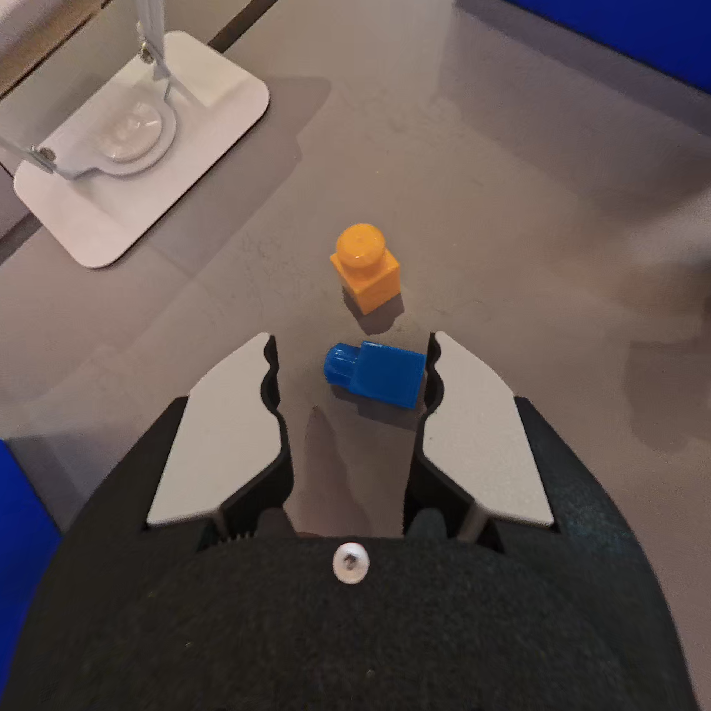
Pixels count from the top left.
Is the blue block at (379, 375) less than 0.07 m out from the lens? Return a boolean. false
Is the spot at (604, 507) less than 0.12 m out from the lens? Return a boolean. true
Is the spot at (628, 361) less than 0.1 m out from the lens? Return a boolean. false
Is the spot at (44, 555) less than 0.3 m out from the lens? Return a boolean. true
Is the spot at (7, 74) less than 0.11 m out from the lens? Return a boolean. false
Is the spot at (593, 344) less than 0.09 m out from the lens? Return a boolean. false
